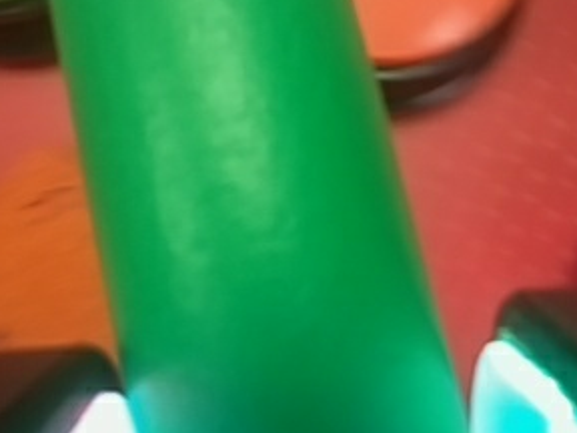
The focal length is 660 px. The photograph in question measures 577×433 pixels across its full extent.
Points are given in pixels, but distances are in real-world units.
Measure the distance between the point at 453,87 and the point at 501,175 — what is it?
29 millimetres

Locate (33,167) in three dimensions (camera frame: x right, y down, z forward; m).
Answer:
(-0.065, -0.012, 0.168)

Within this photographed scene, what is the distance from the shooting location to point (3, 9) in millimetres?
158

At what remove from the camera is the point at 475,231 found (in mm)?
183

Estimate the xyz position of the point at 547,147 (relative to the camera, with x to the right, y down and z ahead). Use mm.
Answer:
(74, -19, 184)

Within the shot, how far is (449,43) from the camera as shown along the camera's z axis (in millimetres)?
151

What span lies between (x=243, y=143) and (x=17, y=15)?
4.07 inches

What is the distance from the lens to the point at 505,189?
0.184m

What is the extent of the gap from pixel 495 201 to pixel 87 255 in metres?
0.110

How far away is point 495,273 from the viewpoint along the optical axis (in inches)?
7.20

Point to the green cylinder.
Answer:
(233, 187)

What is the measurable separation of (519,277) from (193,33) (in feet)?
0.421

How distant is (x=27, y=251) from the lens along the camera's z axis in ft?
0.534

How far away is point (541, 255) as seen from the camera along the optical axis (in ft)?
0.601

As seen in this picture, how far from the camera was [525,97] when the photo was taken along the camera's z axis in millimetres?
184
